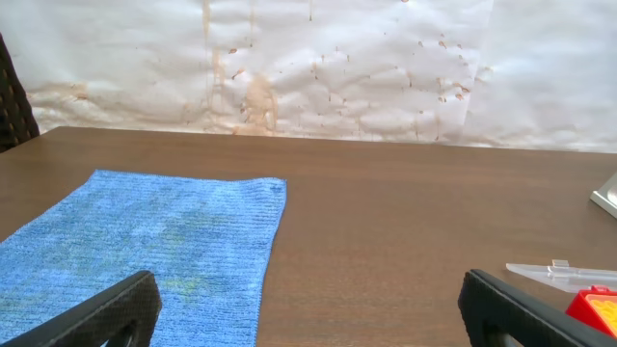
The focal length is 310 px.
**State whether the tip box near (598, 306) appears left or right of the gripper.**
For the tip box near (598, 306), it's right.

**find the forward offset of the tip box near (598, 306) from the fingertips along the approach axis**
I'd say 10.2 cm.

